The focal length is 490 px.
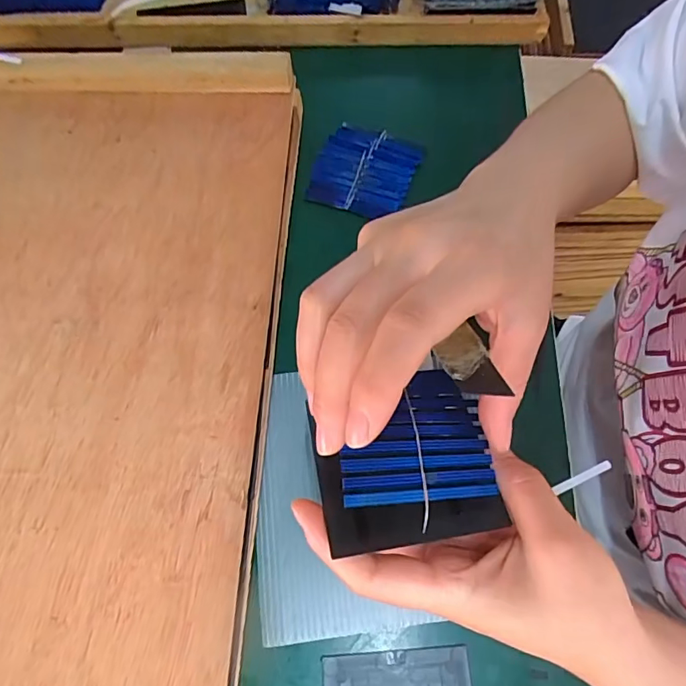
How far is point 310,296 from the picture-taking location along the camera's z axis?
0.201m

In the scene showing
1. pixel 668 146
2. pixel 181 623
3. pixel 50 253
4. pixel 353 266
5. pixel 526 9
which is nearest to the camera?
pixel 353 266

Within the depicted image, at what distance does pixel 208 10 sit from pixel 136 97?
0.397 feet

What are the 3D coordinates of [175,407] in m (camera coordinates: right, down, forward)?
(-0.096, 0.039, 0.292)

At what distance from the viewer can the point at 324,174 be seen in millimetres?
390

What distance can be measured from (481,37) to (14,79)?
363mm

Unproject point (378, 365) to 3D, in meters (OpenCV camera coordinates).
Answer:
(0.012, 0.008, 0.161)

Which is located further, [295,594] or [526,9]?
[526,9]

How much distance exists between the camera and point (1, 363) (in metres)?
0.310

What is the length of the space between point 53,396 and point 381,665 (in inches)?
9.45

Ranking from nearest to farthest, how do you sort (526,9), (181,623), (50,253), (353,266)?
(353,266)
(181,623)
(50,253)
(526,9)

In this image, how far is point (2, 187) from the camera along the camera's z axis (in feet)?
1.197

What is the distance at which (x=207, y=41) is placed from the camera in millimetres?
448

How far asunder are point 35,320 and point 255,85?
0.725 ft

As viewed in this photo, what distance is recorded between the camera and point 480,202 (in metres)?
0.216

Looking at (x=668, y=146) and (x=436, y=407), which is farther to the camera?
(x=668, y=146)

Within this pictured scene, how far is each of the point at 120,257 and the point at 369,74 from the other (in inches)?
10.14

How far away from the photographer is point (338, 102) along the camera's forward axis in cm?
43.0

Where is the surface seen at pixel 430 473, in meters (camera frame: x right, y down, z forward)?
(0.038, 0.056, 0.205)

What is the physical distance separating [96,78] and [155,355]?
225 mm

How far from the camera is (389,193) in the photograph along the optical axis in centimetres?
38.3

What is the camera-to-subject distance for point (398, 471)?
0.662 ft

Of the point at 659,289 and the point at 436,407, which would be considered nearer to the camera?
the point at 436,407
